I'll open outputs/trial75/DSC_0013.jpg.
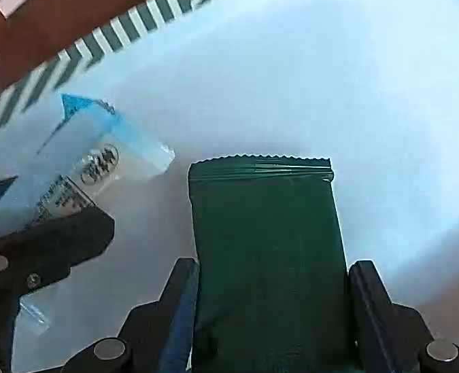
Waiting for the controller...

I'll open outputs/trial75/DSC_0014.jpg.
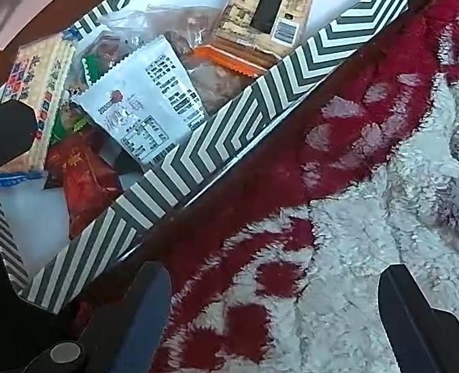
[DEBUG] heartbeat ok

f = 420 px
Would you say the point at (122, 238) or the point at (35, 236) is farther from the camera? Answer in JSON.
{"result": "point at (35, 236)"}
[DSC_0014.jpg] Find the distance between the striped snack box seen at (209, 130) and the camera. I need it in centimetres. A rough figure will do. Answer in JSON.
{"result_cm": 23}
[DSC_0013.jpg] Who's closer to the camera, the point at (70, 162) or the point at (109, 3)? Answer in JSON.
{"result": "point at (70, 162)"}
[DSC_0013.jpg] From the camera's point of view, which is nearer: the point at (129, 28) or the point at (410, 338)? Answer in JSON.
{"result": "point at (410, 338)"}
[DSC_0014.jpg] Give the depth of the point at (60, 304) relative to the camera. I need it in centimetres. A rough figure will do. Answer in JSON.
{"result_cm": 23}
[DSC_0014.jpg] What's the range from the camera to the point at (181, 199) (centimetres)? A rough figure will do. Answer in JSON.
{"result_cm": 25}
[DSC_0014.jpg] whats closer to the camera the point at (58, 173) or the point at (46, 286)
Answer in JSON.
{"result": "point at (46, 286)"}
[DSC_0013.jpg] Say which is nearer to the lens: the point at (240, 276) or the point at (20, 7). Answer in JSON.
{"result": "point at (240, 276)"}
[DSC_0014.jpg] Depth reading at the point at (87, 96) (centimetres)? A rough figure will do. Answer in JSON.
{"result_cm": 24}
